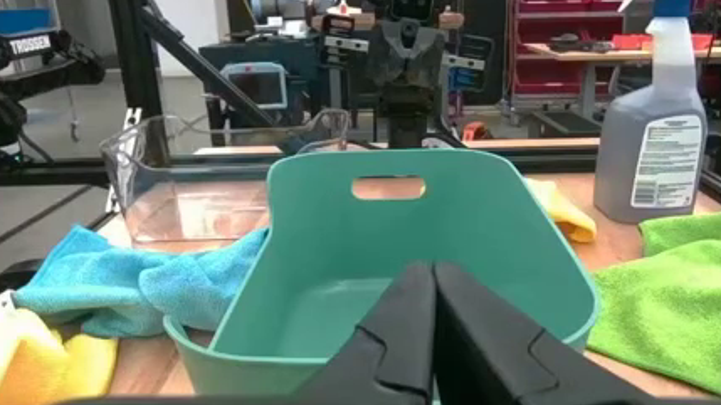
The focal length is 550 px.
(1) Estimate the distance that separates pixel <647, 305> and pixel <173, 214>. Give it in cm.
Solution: 49.9 cm
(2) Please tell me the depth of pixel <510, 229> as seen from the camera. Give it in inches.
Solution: 14.5 in
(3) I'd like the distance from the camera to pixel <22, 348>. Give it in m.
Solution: 0.344 m
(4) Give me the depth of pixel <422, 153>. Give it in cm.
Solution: 43.5 cm
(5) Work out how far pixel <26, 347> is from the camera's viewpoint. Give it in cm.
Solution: 34.5 cm
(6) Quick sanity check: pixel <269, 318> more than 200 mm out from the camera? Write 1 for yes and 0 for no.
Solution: 1
